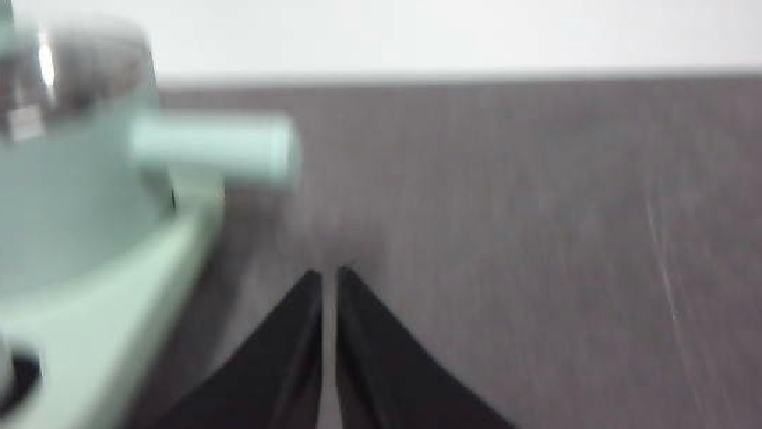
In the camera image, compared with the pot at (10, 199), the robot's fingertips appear lower.
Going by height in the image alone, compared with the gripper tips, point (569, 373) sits lower.
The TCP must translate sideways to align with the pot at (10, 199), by 0.140 metres left.
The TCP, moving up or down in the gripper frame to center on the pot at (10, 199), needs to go 0.054 metres down.
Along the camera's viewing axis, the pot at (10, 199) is 0.280 metres out.
